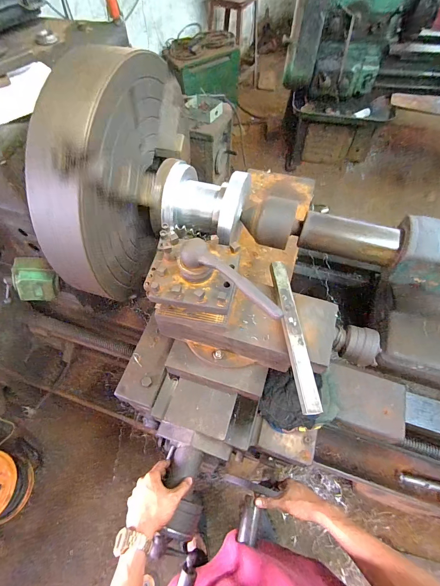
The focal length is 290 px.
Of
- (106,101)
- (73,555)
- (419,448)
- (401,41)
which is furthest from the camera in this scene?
(401,41)

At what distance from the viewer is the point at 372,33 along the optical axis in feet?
5.781

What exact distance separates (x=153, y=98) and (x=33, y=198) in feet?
1.012

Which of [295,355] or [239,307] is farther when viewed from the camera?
[239,307]

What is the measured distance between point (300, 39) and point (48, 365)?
2187 millimetres

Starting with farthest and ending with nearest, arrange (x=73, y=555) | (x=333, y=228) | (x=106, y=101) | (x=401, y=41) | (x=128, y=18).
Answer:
(x=128, y=18) > (x=401, y=41) > (x=73, y=555) > (x=333, y=228) > (x=106, y=101)

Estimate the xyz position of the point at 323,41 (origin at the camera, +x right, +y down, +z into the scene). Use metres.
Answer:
(0.550, -1.373, 1.797)

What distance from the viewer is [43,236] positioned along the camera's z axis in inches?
19.45

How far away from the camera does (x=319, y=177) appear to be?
2247 mm

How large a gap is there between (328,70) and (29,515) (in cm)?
273.6

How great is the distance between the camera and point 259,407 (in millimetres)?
599

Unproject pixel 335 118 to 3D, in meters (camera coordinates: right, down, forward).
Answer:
(0.720, -1.107, 2.055)

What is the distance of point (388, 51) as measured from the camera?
1805 millimetres

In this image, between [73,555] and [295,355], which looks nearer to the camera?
[295,355]

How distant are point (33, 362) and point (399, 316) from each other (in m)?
1.096

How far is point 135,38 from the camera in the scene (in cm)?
207.0

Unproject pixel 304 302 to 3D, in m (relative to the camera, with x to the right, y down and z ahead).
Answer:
(0.159, 0.026, 0.581)

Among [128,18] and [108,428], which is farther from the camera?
[128,18]

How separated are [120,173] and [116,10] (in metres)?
0.516

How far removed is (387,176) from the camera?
2.234 meters

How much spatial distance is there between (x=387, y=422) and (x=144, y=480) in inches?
20.05

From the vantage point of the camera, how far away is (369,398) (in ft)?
2.078

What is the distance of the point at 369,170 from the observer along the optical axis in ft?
7.349
